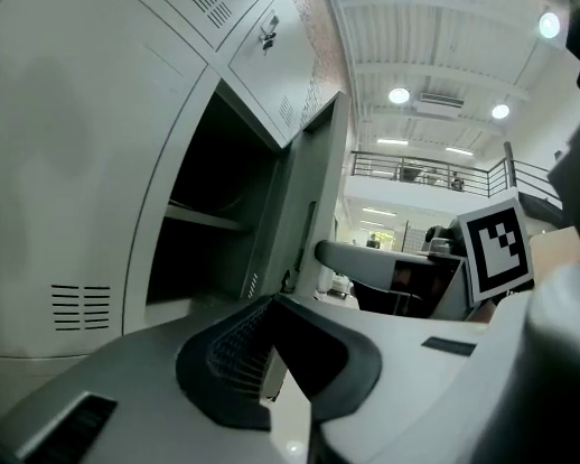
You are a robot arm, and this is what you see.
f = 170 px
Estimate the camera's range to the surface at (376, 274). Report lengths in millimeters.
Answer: 136
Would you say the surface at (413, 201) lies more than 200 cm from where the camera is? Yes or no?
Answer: yes
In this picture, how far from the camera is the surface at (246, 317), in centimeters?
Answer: 8.1
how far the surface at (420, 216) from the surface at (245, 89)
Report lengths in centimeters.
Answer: 560.8
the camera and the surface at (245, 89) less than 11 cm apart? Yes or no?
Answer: no
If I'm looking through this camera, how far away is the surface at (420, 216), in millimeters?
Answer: 4291
